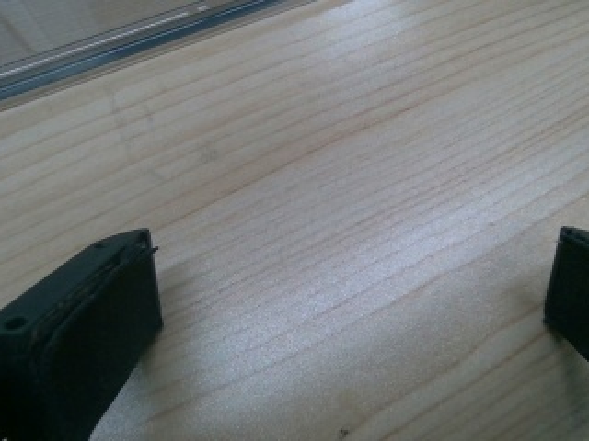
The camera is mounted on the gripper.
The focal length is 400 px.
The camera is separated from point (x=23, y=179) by 5 inches.
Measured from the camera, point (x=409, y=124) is 5 inches away.
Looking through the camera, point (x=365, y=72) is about 5 inches away.
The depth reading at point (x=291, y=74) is 5 inches.
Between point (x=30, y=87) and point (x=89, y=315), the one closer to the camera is point (x=89, y=315).
